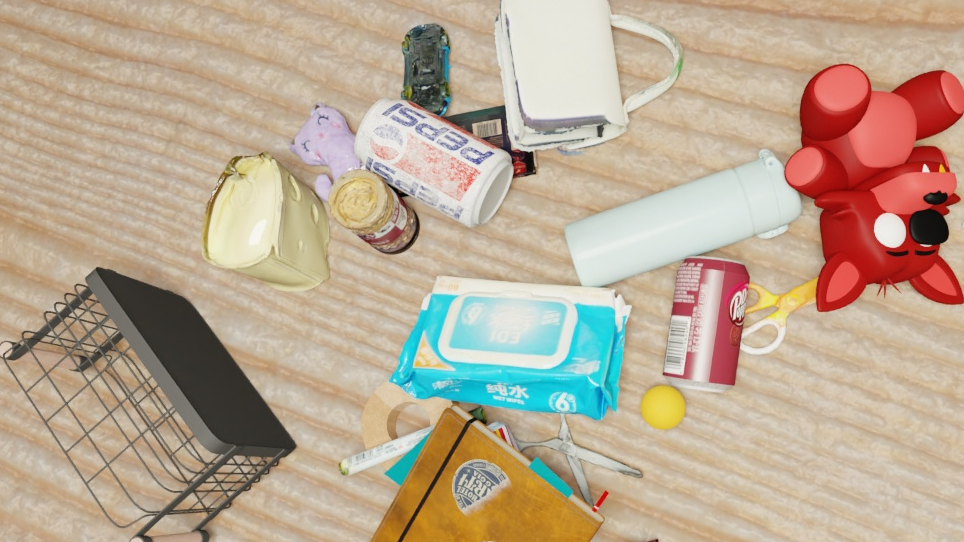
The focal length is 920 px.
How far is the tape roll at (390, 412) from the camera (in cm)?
87.3
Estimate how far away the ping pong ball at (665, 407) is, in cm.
82.2
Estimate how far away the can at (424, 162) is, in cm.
86.1
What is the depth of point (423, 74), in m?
0.90
